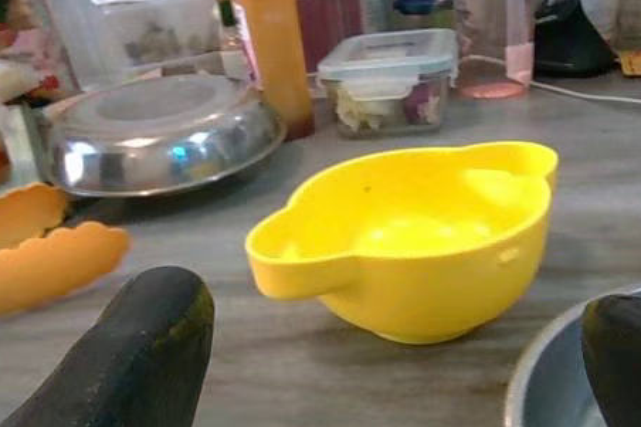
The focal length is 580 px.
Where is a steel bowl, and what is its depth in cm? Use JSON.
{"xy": [172, 134], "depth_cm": 38.0}
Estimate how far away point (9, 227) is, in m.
0.364
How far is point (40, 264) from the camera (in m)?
0.288
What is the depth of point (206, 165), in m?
0.383
